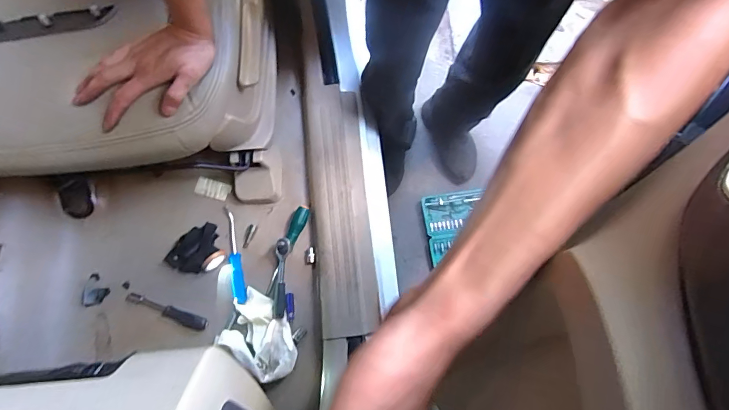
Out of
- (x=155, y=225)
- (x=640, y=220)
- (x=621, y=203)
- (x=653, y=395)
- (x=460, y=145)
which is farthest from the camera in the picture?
(x=460, y=145)

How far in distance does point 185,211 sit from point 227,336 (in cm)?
28.1

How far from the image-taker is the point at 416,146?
4.316ft

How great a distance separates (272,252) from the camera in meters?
0.82

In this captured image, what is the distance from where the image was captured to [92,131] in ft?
1.81

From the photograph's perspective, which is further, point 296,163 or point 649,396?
point 296,163

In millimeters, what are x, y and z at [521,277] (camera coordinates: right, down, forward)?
(89, 41, 227)

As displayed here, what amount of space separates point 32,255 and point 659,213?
3.198 ft

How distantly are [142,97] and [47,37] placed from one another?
20.2cm

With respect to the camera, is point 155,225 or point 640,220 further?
point 155,225

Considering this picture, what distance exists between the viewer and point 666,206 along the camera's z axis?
0.642 feet

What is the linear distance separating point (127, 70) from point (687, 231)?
636 millimetres

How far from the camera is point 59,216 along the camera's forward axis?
81.2cm

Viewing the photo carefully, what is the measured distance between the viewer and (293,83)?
36.35 inches

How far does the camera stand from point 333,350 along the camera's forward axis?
29.34 inches

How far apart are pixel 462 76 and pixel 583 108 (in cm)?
74.3

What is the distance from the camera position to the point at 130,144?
572mm

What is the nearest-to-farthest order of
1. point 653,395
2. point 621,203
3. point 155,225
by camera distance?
point 653,395, point 621,203, point 155,225

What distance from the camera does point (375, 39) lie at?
0.69 metres

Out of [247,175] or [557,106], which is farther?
[247,175]

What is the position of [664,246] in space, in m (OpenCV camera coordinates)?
(0.126, 0.017, 0.168)

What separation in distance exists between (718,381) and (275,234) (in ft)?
2.56

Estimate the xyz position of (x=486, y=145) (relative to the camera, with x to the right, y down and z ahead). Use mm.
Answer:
(387, -191, 1272)
